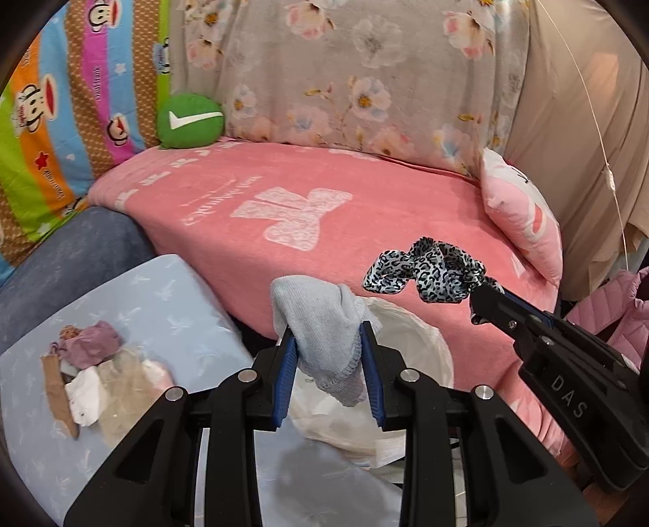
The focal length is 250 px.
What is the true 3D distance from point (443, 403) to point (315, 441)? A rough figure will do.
0.25 metres.

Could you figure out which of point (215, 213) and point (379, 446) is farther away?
Point (215, 213).

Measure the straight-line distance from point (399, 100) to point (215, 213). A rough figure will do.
0.71 metres.

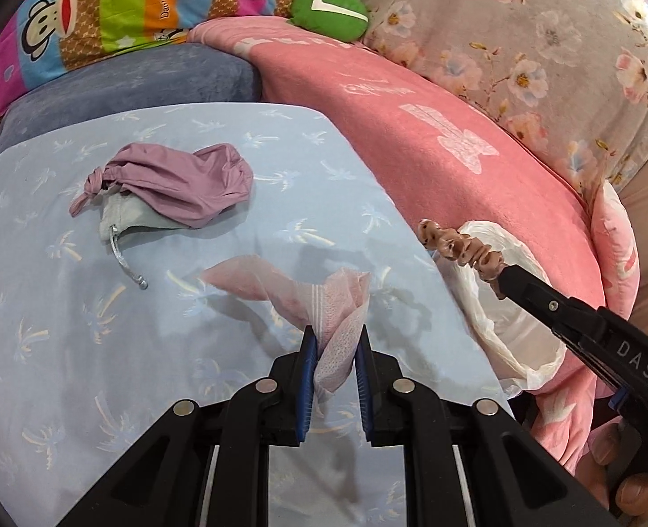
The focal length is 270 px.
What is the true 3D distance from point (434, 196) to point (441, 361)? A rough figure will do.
0.31 metres.

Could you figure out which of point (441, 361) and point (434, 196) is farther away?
Point (434, 196).

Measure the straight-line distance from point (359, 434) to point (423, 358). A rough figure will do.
0.09 metres.

